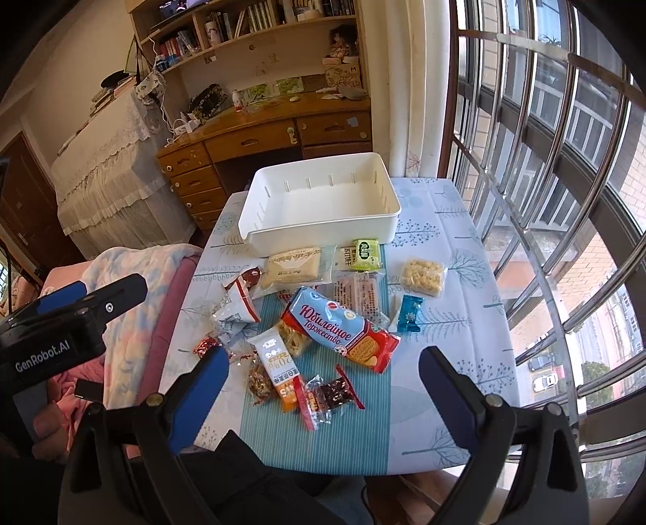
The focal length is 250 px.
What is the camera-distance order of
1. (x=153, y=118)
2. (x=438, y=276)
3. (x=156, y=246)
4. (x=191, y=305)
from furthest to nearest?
(x=153, y=118) > (x=156, y=246) > (x=191, y=305) > (x=438, y=276)

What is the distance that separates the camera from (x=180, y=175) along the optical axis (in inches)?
45.69

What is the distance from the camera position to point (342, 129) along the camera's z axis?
0.954 m

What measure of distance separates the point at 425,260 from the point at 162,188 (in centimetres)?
153.1

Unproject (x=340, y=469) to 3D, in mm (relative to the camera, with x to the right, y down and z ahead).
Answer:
(24, 271, 274)

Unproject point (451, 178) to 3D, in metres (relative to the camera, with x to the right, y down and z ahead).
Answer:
(0.483, -0.378, 0.790)

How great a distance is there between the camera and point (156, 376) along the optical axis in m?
0.581

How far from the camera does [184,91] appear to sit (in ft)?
3.592

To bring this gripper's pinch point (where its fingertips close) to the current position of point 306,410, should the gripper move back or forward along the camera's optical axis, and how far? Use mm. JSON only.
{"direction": "forward", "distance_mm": 188}

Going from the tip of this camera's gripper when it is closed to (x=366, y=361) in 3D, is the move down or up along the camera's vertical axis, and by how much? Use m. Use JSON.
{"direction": "down", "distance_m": 0.079}

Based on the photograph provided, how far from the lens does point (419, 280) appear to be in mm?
400

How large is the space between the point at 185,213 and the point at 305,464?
1.637 meters

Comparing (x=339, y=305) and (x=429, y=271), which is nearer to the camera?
(x=339, y=305)

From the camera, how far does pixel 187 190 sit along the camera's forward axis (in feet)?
4.114

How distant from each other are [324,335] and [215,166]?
1.207m

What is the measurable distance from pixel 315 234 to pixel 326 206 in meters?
0.159

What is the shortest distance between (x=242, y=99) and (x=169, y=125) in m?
0.500

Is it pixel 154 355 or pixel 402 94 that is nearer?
pixel 402 94

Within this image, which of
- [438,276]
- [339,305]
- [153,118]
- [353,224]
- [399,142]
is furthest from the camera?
[153,118]

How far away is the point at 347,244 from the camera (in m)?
0.481

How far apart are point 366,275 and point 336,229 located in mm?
102

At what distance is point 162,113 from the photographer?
39.79 inches

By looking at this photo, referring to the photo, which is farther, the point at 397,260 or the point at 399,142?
the point at 399,142

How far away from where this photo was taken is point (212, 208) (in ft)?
4.530

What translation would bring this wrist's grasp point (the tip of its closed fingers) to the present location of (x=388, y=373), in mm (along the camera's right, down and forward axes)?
(97, 108, 217)

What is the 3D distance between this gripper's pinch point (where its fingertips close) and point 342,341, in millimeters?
212

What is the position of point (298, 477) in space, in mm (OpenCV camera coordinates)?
(-36, 290, 271)
